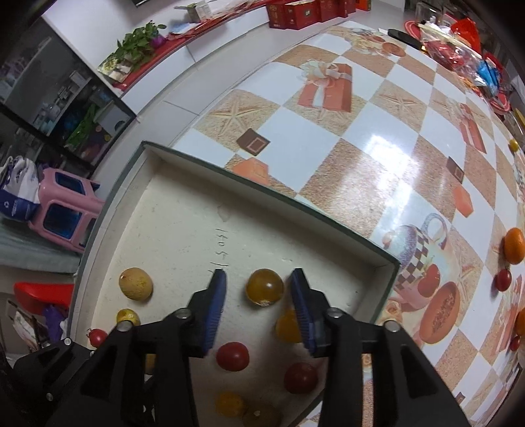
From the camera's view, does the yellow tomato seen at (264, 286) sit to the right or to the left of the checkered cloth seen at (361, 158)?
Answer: Left
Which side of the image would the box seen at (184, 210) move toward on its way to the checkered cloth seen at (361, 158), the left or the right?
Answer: Right
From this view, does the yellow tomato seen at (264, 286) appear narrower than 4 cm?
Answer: Yes
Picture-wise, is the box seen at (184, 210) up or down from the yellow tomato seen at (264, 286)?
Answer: Up
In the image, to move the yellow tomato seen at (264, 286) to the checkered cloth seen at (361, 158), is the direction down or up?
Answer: Up
